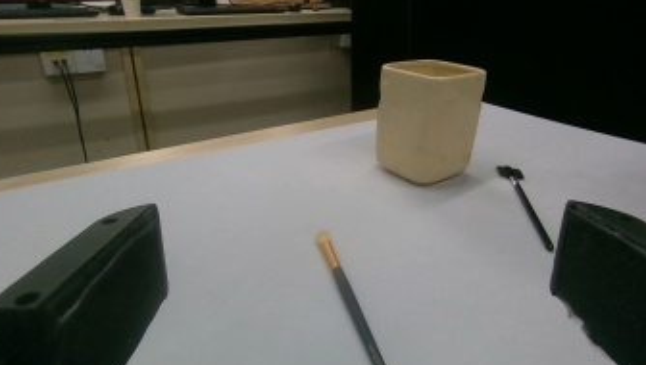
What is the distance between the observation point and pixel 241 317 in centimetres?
25.3

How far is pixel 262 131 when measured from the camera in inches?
25.07

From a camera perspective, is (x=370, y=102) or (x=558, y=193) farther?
(x=370, y=102)

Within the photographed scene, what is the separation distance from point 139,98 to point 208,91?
257mm

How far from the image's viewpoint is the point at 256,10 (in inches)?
68.53

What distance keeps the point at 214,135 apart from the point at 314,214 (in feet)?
4.54

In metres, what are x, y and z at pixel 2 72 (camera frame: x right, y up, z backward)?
(-0.916, 0.317, -1.180)

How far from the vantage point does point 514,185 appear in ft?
1.43

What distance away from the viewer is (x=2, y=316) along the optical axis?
0.05m

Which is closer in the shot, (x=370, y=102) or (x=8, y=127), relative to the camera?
(x=8, y=127)

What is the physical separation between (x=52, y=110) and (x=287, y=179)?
1188mm

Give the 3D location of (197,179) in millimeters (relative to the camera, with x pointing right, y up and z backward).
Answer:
(-131, 3, -431)

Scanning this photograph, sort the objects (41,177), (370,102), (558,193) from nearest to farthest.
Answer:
(558,193)
(41,177)
(370,102)

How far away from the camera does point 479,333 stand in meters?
0.25

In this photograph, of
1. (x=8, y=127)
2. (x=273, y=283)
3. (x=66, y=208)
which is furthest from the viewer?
(x=8, y=127)

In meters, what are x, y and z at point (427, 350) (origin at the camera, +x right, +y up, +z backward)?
(0.059, -0.095, -0.233)

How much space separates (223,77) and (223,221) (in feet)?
4.46

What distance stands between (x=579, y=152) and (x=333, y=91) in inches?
59.33

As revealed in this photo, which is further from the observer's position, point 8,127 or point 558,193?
point 8,127

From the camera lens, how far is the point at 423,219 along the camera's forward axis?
0.37 m

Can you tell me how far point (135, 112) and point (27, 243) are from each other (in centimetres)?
123.5

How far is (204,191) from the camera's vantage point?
407 millimetres

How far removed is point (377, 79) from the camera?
58.72 inches
